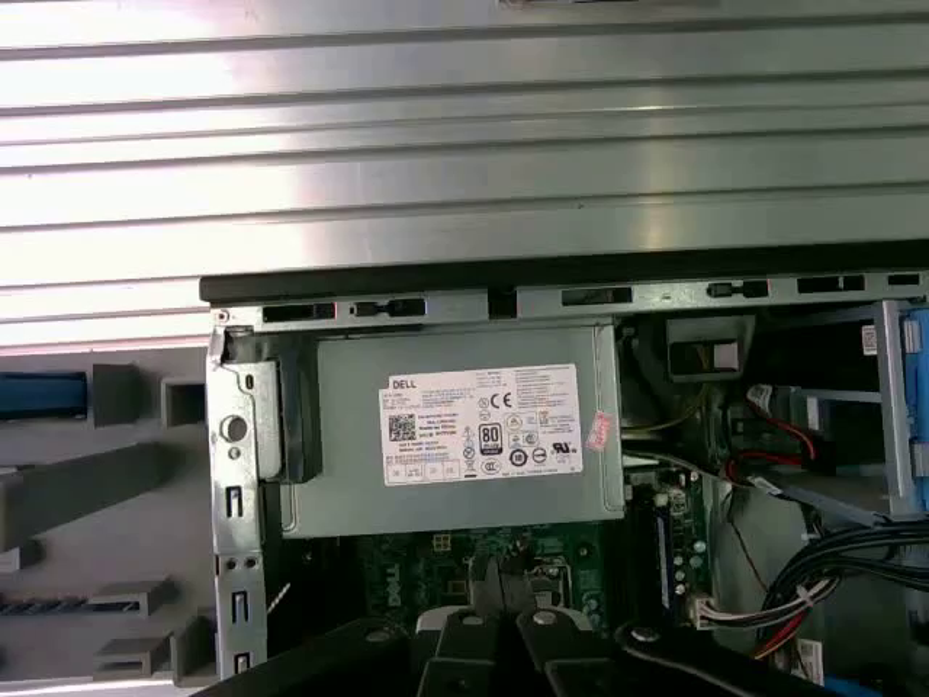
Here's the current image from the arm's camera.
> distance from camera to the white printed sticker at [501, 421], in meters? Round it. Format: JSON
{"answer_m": 0.22}
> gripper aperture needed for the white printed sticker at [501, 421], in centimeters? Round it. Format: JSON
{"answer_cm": 4}
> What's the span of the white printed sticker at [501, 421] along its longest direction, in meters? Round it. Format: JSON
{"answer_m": 0.08}
